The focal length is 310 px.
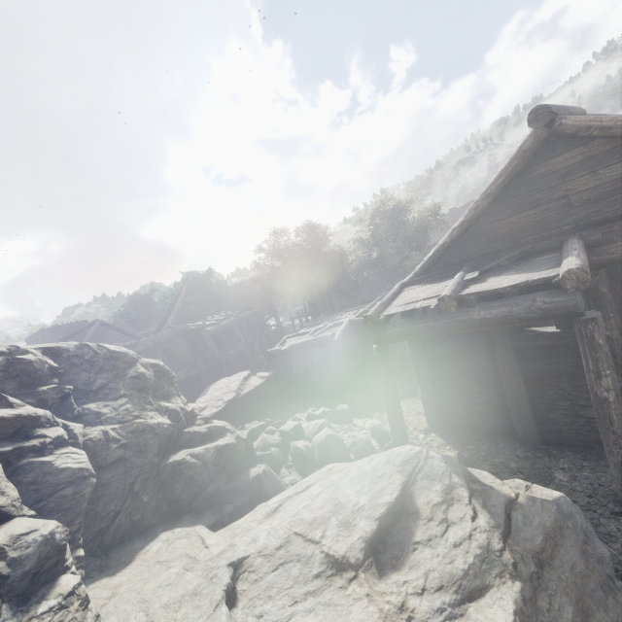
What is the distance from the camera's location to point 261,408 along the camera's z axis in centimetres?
1722

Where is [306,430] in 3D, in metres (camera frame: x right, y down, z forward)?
(-0.15, 4.00, 10.45)

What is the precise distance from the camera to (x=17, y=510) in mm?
3072

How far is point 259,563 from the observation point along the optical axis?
5035 millimetres

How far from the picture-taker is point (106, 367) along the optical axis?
748 centimetres

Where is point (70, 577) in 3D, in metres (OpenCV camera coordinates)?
(-2.19, 2.43, 2.83)

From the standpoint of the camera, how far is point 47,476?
3871mm

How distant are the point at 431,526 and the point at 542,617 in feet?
5.16

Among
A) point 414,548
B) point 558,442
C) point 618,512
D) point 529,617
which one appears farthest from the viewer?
point 558,442

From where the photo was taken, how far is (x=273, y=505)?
6.54 meters

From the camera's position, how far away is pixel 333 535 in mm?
5172

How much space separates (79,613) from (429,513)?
4.92 meters

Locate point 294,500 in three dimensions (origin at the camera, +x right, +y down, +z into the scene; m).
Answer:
(-0.34, 4.00, 6.58)

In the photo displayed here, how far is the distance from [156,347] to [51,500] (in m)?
20.4

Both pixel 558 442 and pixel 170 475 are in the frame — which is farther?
pixel 558 442

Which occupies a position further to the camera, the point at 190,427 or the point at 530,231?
the point at 190,427

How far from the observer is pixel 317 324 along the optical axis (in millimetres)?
20875

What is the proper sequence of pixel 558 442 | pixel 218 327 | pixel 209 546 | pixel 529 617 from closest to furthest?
pixel 529 617
pixel 209 546
pixel 558 442
pixel 218 327

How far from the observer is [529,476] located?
7.22m

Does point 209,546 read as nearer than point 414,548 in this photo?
No

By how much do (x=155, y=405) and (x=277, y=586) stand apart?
195 inches

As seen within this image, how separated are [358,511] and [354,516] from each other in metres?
0.11

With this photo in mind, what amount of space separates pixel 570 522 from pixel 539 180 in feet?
22.4
